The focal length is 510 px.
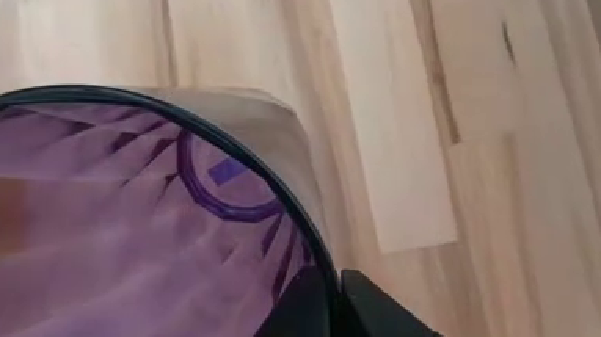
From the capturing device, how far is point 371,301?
86mm

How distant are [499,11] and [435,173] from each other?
10.0 centimetres

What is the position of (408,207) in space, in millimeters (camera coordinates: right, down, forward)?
(58, 21, 270)

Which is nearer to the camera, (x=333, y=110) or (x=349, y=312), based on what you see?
(x=349, y=312)

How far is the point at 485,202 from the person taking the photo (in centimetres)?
26.8

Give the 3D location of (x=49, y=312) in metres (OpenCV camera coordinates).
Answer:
(-0.069, 0.040, 0.135)

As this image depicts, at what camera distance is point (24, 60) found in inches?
11.87

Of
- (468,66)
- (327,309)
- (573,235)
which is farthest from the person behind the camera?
(468,66)

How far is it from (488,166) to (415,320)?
21.3 centimetres

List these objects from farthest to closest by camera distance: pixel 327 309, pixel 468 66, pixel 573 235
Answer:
1. pixel 468 66
2. pixel 573 235
3. pixel 327 309

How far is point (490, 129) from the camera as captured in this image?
27.6 centimetres

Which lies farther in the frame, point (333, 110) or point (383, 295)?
point (333, 110)

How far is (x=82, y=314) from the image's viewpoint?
141mm

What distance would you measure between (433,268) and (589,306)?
0.079 metres

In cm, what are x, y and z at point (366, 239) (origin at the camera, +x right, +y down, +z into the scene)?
(3.5, 3.8, 26.8)

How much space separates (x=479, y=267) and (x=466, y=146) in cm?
6.5

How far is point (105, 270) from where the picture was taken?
0.149 metres

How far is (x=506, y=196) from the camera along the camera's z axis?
0.268 metres

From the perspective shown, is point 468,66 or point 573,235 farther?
point 468,66

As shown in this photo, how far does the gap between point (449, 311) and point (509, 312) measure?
0.098 feet

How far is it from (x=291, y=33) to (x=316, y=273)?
0.219 m

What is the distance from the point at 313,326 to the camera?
0.075 meters

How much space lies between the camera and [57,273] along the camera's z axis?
140 millimetres
